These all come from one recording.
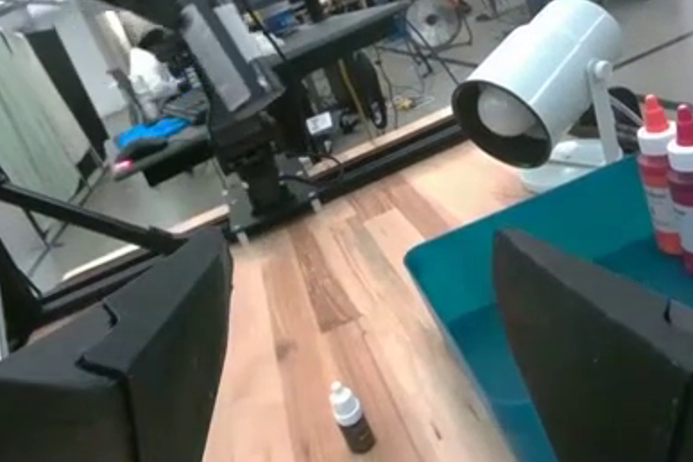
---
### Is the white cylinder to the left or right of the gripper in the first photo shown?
right

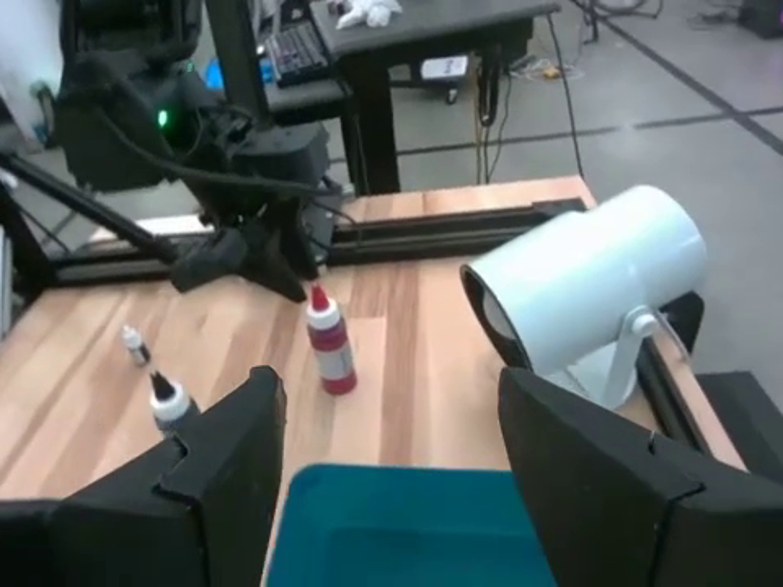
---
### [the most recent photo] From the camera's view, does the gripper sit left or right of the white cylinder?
left

